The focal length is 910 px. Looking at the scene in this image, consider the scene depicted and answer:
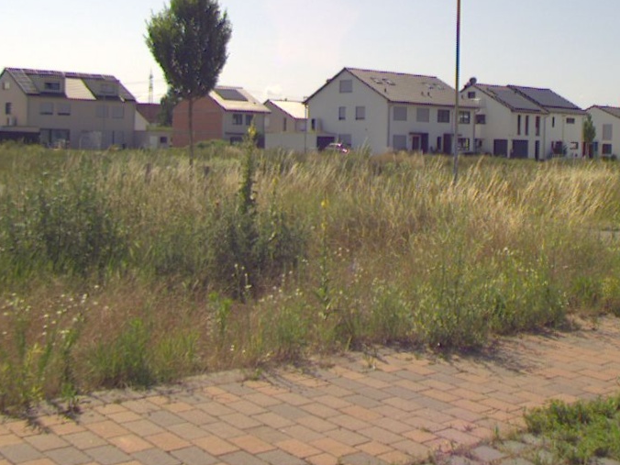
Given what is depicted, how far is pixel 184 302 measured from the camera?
689cm

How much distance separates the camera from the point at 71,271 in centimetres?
779

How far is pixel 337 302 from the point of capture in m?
7.04

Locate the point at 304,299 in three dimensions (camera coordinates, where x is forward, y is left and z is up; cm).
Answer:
(743, 4, -52)

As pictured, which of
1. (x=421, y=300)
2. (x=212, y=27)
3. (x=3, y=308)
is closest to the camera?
(x=3, y=308)

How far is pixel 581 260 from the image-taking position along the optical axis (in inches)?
376

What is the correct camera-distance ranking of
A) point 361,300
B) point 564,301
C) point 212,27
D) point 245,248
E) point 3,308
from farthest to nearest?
1. point 212,27
2. point 245,248
3. point 564,301
4. point 361,300
5. point 3,308

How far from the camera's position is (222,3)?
24.2m

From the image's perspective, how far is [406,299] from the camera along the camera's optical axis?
21.9 feet

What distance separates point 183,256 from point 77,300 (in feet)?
3.70

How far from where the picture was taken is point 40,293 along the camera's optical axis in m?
6.49

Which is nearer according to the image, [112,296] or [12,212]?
[112,296]

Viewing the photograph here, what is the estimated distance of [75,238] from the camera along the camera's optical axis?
7897 millimetres

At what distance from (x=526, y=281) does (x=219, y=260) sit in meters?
2.73

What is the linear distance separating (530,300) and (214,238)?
2.81 meters

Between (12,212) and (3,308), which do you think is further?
(12,212)

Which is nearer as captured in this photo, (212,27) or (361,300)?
(361,300)

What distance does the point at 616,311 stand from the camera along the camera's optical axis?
26.2 feet

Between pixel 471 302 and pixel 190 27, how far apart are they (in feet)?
56.7

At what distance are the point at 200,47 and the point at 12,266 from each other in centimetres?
1671

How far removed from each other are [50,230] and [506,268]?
3.94m

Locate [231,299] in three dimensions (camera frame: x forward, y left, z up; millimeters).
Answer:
(7717, 658, -536)

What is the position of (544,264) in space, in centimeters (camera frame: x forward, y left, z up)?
(767, -196, -25)
